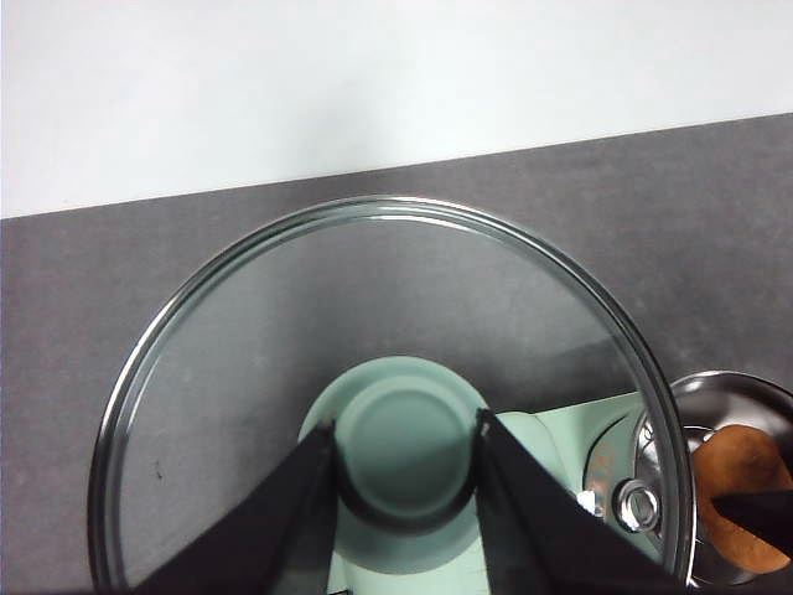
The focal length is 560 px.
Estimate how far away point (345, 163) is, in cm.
62.0
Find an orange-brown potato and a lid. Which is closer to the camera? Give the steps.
Orange-brown potato: pixel (739, 461), depth ≈ 37.3 cm
Lid: pixel (348, 284), depth ≈ 53.2 cm
Compare the depths: 37.3 < 53.2
Closer to the camera: orange-brown potato
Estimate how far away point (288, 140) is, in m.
0.572
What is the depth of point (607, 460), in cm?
41.8
